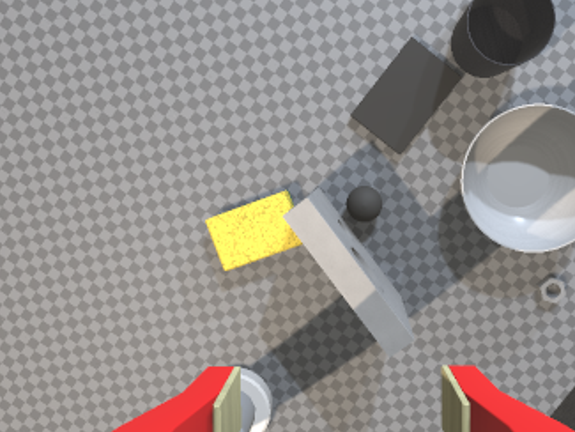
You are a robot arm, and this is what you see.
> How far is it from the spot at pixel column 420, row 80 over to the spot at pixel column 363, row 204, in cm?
Approximately 14.8 cm
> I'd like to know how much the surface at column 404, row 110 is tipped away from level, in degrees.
Approximately 0 degrees
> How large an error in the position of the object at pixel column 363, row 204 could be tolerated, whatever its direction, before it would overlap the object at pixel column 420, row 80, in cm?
Approximately 4.7 cm
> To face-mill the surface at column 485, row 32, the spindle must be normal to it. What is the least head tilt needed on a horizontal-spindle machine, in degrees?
Approximately 90 degrees
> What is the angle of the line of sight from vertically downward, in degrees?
Approximately 10 degrees
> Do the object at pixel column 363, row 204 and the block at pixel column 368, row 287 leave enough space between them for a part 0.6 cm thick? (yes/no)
Yes
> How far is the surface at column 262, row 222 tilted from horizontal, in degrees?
Approximately 0 degrees
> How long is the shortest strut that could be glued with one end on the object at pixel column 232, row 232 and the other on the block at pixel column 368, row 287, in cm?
Approximately 0.7 cm
